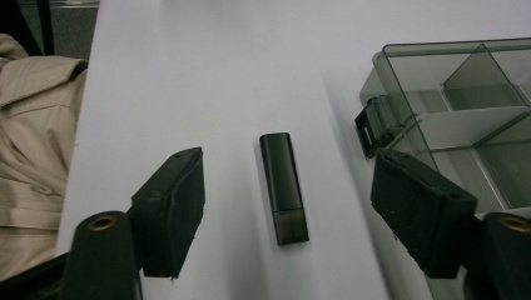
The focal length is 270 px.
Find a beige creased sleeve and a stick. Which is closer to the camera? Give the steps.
Beige creased sleeve: at (31, 163), depth ≈ 21.9 cm
Stick: at (283, 186), depth ≈ 14.4 cm
Depths: 14.4 < 21.9
Answer: stick
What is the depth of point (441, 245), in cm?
6.8
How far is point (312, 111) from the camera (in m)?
0.18
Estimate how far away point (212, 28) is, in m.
0.21
